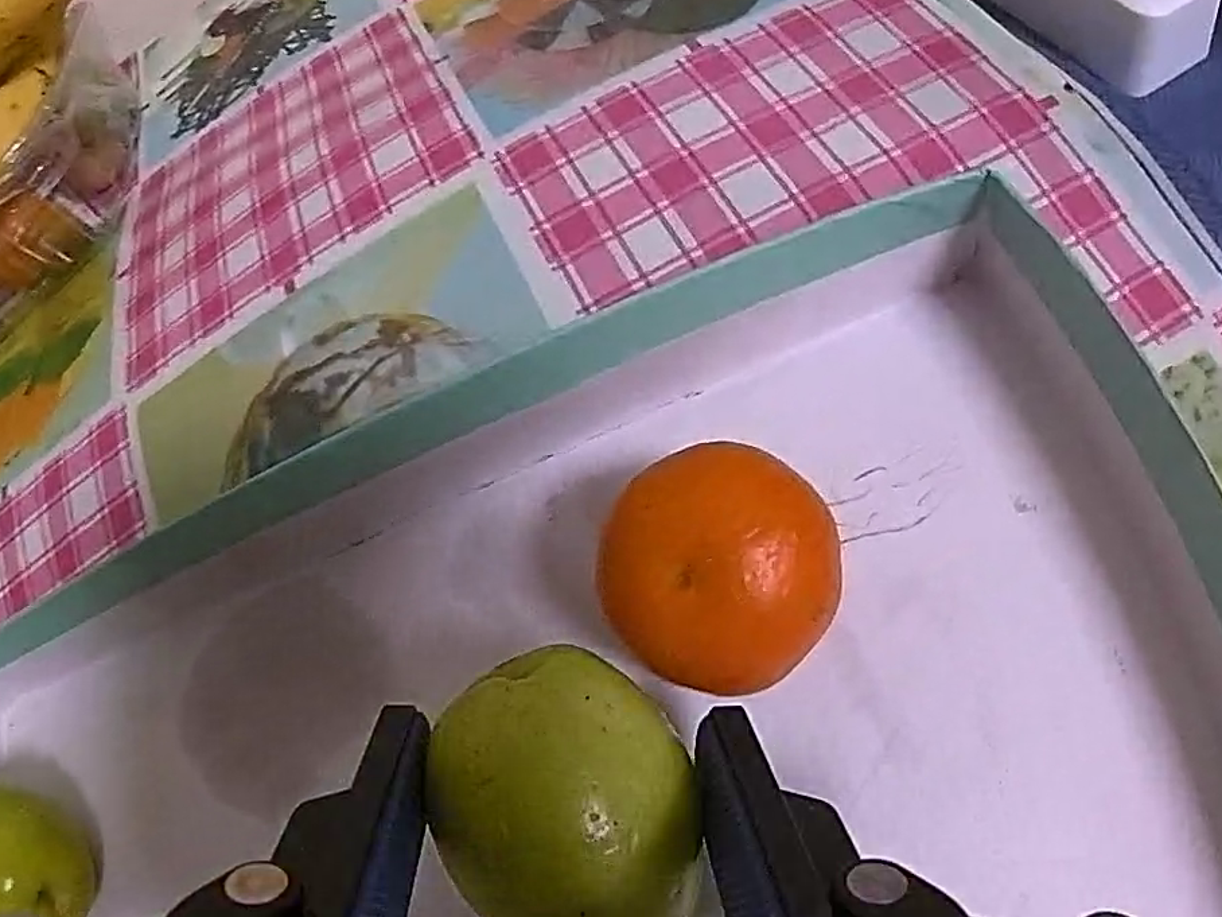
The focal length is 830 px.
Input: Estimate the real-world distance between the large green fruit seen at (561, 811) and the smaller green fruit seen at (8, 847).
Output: ~5.4 inches
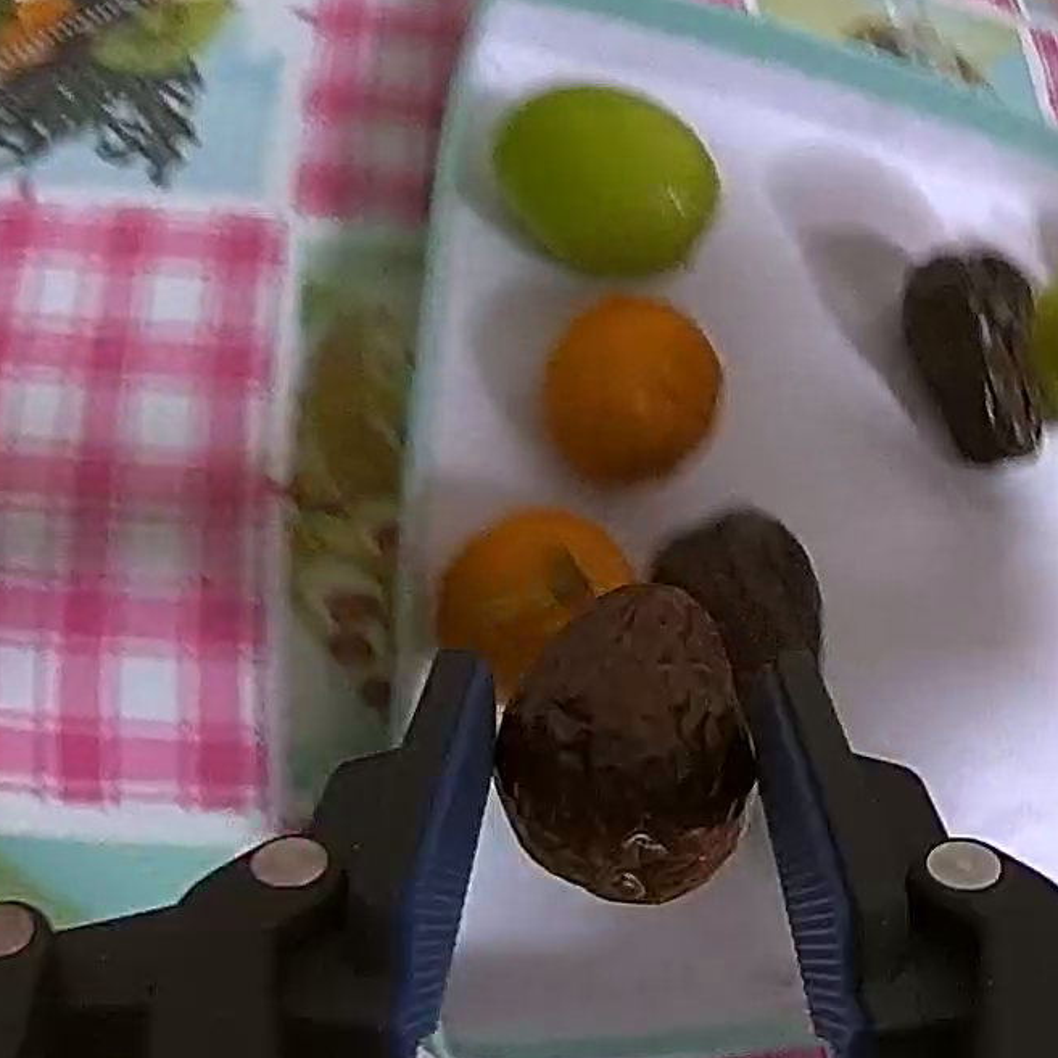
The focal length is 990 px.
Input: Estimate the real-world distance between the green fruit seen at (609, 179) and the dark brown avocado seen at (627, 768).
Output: ~4.9 inches
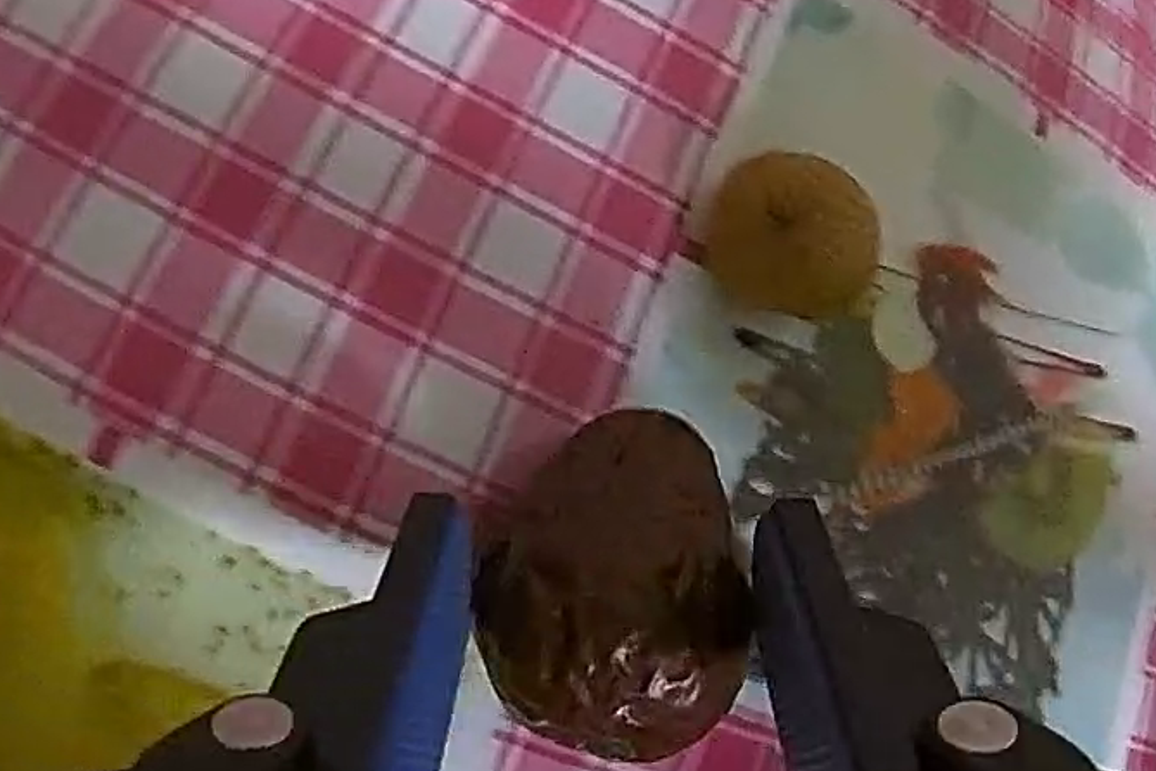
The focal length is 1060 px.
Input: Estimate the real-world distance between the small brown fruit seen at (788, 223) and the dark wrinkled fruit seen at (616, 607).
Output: ~2.5 inches
